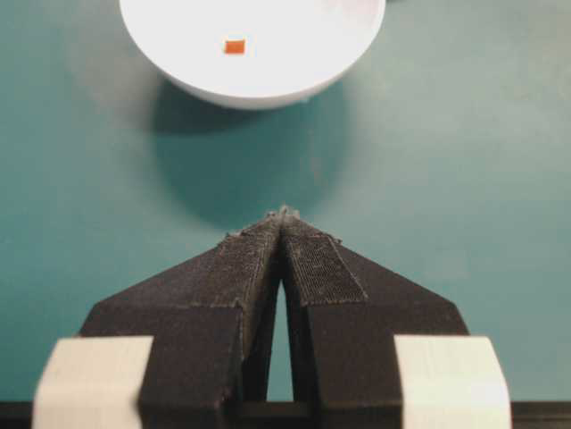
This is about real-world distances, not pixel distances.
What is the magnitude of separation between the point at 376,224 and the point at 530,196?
9.0 centimetres

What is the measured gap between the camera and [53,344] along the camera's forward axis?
261mm

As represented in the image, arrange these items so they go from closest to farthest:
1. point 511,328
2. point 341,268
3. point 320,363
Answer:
point 320,363
point 341,268
point 511,328

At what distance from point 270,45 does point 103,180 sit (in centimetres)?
12.8

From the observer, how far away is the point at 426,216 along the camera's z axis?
0.303 metres

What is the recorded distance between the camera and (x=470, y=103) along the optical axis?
0.345 m

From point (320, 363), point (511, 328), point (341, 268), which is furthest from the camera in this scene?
point (511, 328)

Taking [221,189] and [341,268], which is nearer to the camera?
[341,268]

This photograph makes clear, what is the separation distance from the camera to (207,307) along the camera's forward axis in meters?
0.080

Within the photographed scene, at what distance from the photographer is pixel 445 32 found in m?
0.375

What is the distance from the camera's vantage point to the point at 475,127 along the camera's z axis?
1.100ft

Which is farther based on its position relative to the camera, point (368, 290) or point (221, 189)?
point (221, 189)

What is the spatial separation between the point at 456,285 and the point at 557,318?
51 millimetres

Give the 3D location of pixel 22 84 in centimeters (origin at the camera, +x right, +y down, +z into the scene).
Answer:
(-15.1, -7.5, 33.9)

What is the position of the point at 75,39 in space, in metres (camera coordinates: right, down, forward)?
(-0.126, -0.108, 0.359)

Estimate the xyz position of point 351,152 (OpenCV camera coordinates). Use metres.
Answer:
(0.044, -0.033, 0.322)

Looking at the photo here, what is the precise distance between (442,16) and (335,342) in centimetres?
35.8

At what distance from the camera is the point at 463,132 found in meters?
0.333

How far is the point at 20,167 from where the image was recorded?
1.013 ft

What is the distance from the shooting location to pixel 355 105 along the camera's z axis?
1.115 feet

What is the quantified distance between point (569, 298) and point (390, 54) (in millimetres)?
180

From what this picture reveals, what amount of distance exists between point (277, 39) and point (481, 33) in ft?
0.460

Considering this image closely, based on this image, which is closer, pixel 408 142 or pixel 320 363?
pixel 320 363
